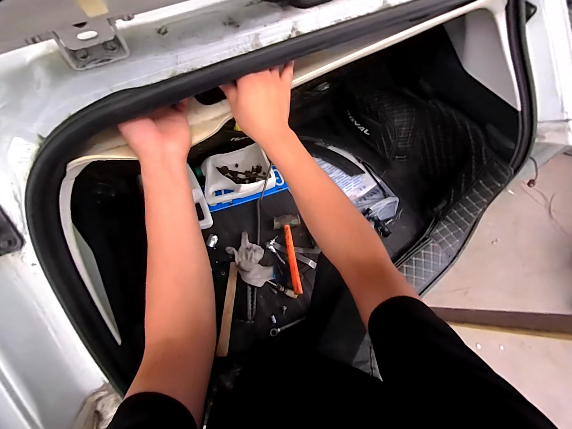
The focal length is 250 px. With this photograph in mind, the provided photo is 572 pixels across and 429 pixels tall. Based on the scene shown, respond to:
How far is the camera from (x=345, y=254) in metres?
0.356

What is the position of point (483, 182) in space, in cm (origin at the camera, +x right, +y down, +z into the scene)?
(65.6, -10.5, 83.8)

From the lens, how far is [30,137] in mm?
289

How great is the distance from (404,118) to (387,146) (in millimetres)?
131

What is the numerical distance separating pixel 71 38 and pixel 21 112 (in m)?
0.116

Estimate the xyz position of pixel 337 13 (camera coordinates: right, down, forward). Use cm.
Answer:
(7.5, -29.6, 37.2)

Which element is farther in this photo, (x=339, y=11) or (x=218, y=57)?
(x=339, y=11)

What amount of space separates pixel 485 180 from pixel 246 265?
2.782 feet

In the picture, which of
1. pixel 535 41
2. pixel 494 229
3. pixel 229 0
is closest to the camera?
pixel 229 0

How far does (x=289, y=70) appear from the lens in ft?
1.230

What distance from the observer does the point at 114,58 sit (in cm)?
28.1

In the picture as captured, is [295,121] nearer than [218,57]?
No

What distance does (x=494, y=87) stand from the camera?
0.679m

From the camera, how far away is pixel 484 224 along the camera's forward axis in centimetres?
201.0

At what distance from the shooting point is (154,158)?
321mm

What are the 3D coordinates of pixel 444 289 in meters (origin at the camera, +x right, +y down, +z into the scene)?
(1.236, 0.588, 1.972)

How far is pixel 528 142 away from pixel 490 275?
1609 mm

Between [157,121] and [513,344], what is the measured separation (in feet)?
7.196

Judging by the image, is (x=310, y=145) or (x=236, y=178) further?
(x=310, y=145)

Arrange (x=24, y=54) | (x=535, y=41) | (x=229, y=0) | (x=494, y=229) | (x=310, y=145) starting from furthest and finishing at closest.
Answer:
(x=494, y=229)
(x=310, y=145)
(x=535, y=41)
(x=229, y=0)
(x=24, y=54)

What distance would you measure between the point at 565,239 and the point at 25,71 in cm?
287.1

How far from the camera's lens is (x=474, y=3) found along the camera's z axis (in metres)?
0.481

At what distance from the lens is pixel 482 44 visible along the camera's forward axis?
2.120 ft
